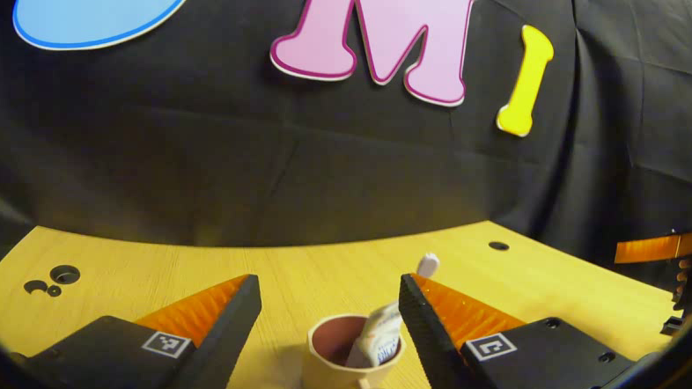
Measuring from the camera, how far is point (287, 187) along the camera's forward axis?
0.411 m

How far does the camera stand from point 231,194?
38.0 cm

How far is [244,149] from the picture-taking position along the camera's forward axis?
13.80 inches

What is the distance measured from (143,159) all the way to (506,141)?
0.728m

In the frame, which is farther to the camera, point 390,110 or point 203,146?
point 390,110

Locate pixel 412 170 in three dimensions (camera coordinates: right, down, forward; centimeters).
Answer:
(12.1, -4.8, 50.0)

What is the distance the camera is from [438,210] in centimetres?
60.2

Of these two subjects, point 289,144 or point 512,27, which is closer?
point 289,144

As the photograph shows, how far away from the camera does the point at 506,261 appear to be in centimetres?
53.0

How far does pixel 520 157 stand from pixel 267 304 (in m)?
0.714

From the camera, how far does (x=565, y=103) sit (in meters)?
0.687

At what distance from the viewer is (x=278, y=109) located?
0.340 meters

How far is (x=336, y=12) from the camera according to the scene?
0.966ft

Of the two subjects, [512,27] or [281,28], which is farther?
[512,27]

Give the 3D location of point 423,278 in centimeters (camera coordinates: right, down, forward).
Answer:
(4.1, 5.2, 14.3)

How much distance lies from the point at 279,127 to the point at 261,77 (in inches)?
3.15

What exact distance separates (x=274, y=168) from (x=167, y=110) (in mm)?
172
